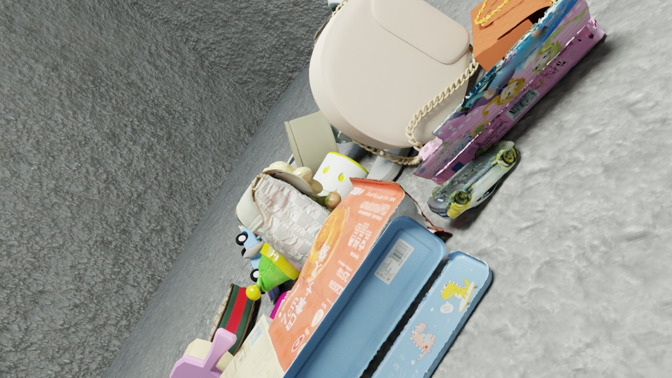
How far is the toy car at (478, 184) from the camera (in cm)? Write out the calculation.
Edges: (434, 212), (517, 149)
True span ~ 10.5 cm
Span in pixels = sqrt((517 - 434)**2 + (212 - 149)**2) = 104 px
Focal length ~ 480 px
Distance from the camera = focal length * true span / span in pixels = 480 * 10.5 / 104 = 48.5 cm
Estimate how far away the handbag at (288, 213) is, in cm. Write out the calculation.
Edges: (249, 183), (315, 238)
True span ~ 12.1 cm
Span in pixels = sqrt((315 - 249)**2 + (238 - 183)**2) = 86 px
Distance from the camera = focal length * true span / span in pixels = 480 * 12.1 / 86 = 67.5 cm
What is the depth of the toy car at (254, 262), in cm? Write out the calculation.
Edges: (240, 225), (272, 302)
True span ~ 14.9 cm
Span in pixels = sqrt((272 - 240)**2 + (302 - 225)**2) = 83 px
Distance from the camera = focal length * true span / span in pixels = 480 * 14.9 / 83 = 86.2 cm
